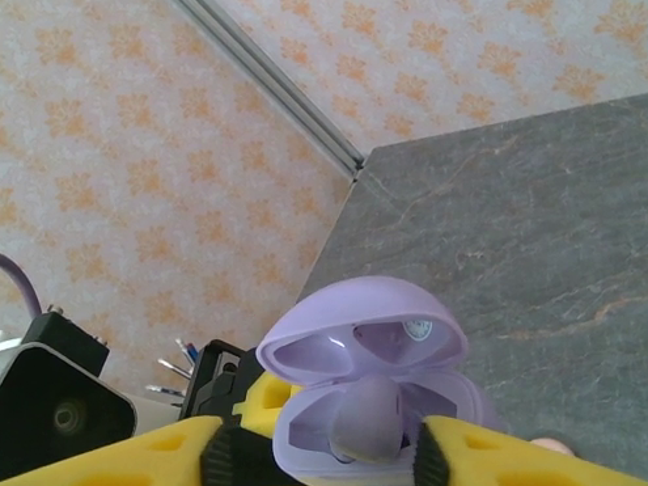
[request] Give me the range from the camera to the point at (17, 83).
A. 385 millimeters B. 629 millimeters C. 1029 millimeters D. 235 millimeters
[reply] B. 629 millimeters
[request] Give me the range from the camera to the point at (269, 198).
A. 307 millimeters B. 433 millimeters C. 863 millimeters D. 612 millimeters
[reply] C. 863 millimeters
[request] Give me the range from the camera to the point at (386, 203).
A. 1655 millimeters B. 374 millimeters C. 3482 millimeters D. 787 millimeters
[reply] D. 787 millimeters
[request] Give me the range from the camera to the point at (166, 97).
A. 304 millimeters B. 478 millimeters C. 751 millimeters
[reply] C. 751 millimeters
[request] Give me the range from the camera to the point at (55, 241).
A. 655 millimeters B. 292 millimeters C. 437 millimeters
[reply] A. 655 millimeters
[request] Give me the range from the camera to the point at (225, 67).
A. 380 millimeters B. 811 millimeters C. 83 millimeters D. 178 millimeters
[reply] B. 811 millimeters
